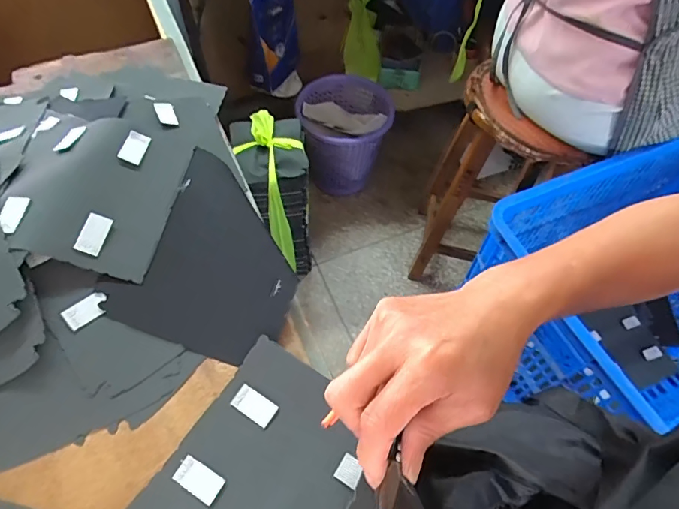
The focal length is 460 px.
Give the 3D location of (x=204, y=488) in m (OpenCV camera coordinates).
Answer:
(-0.102, 0.177, 0.345)

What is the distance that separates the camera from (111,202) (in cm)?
42.8

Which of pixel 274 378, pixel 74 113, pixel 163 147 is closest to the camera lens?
pixel 274 378

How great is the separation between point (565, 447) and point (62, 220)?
18.38 inches

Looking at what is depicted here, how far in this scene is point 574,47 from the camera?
692 mm

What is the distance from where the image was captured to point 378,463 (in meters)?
0.215

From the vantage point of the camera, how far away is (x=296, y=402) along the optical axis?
381mm

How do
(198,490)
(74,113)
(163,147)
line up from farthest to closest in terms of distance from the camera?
1. (74,113)
2. (163,147)
3. (198,490)

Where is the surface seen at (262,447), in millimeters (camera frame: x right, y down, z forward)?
(-62, 154, 364)

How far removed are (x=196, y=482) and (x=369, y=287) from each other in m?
1.017

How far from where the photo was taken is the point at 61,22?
3.340 feet

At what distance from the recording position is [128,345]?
0.392 metres

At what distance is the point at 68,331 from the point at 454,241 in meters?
1.178

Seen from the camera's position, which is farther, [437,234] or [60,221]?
[437,234]

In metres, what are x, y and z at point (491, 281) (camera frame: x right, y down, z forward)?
(0.088, 0.015, 0.263)

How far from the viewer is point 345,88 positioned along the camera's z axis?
4.734 ft

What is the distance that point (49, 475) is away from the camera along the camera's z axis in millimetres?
347

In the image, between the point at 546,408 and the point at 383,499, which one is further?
the point at 546,408

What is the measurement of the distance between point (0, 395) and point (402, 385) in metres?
0.345

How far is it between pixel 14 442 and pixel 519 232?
29.99 inches

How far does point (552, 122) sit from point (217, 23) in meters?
1.315

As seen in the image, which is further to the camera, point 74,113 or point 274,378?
point 74,113

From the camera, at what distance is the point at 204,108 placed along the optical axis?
583mm
